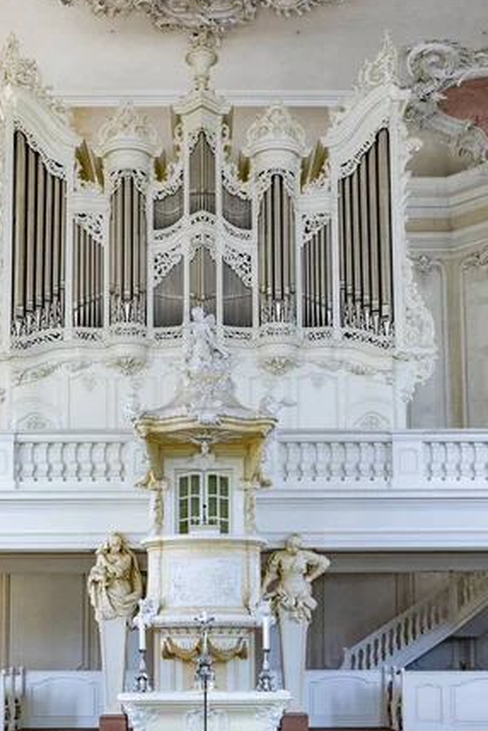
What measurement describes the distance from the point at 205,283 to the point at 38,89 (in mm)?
3204

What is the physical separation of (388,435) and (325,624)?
496cm

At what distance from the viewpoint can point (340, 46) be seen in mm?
16666

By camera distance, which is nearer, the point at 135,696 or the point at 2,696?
the point at 135,696

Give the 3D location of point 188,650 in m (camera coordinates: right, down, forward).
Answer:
(-0.47, 2.41, 10.72)

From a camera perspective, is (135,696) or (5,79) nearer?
(135,696)

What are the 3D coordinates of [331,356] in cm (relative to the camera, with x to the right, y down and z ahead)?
(101, -10, 1471)

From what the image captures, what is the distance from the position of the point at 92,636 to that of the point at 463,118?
28.9ft

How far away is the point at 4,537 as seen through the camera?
41.8 feet

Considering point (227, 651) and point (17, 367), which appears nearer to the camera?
point (227, 651)

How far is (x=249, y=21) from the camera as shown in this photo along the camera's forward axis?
627 inches

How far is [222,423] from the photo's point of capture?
1093cm

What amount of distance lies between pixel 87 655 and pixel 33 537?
4585 mm

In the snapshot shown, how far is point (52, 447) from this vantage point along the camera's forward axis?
1297 cm

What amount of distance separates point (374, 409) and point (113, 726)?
464 centimetres

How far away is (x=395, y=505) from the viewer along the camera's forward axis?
42.4ft

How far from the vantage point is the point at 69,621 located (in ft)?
55.3

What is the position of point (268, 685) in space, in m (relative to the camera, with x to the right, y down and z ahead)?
(0.20, 2.55, 10.11)

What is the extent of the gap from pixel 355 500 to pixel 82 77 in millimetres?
7527

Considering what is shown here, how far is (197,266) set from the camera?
14.8 metres

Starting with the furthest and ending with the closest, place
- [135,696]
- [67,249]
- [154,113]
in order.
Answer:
[154,113], [67,249], [135,696]

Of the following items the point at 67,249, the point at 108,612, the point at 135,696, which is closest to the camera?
the point at 135,696

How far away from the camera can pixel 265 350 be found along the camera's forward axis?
14.6m
